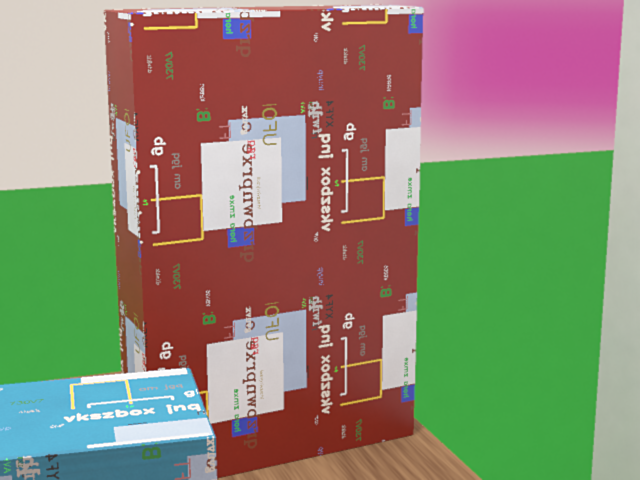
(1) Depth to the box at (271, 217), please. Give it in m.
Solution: 0.632m.
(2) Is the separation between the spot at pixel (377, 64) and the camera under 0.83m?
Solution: Yes.
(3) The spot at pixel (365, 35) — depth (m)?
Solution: 0.634m.
